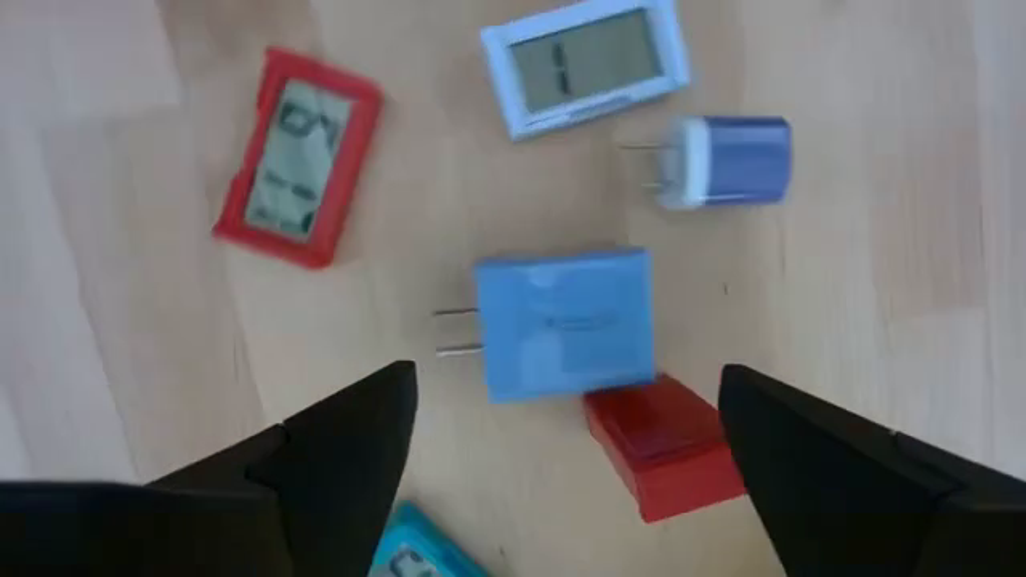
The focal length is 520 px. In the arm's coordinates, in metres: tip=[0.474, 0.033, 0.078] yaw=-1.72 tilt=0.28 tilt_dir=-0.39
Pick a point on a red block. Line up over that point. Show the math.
Red block: at (664, 449)
Spot straight below the gripper: (539, 343)
Offset right in the image ~ 0.031 m
Offset up in the image ~ -0.027 m
Image right, in the arm's axes = (cos(yaw), sin(yaw)) = (cos(-1.72), sin(-1.72)) = (-0.149, -0.989)
Image up, in the arm's axes = (-sin(yaw), cos(yaw)) = (0.989, -0.149)
Move = offset right * image right + offset up * image up = 0.031 * (-0.149, -0.989) + (-0.027) * (0.989, -0.149) = (-0.031, -0.027) m
New position = tip + move = (0.474, 0.033) + (-0.031, -0.027) = (0.443, 0.006) m
Distance to move = sqrt((-0.031)**2 + (-0.027)**2) = 0.041 m
Lined up already (within 0.02 m)? 0.041 >= 0.02, so no
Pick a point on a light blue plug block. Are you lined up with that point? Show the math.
Light blue plug block: at (560, 321)
Spot straight below the gripper: (539, 343)
Offset right in the image ~ 0.006 m
Offset up in the image ~ 0.007 m
Image right, in the arm's axes = (cos(yaw), sin(yaw)) = (cos(-1.72), sin(-1.72)) = (-0.149, -0.989)
Image up, in the arm's axes = (-sin(yaw), cos(yaw)) = (0.989, -0.149)
Move = offset right * image right + offset up * image up = 0.006 * (-0.149, -0.989) + 0.007 * (0.989, -0.149) = (0.006, -0.007) m
New position = tip + move = (0.474, 0.033) + (0.006, -0.007) = (0.480, 0.026) m
Distance to move = sqrt(0.006**2 + (-0.007)**2) = 0.009 m
Lined up (within 0.02 m)? 0.009 < 0.02, so yes
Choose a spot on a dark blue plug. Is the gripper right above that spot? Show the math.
Dark blue plug: at (730, 161)
Spot straight below the gripper: (539, 343)
Offset right in the image ~ 0.058 m
Offset up in the image ~ 0.055 m
Image right, in the arm's axes = (cos(yaw), sin(yaw)) = (cos(-1.72), sin(-1.72)) = (-0.149, -0.989)
Image up, in the arm's axes = (-sin(yaw), cos(yaw)) = (0.989, -0.149)
Move = offset right * image right + offset up * image up = 0.058 * (-0.149, -0.989) + 0.055 * (0.989, -0.149) = (0.046, -0.066) m
New position = tip + move = (0.474, 0.033) + (0.046, -0.066) = (0.520, -0.033) m
Distance to move = sqrt(0.046**2 + (-0.066)**2) = 0.080 m
Lined up (within 0.02 m)? 0.080 >= 0.02, so no
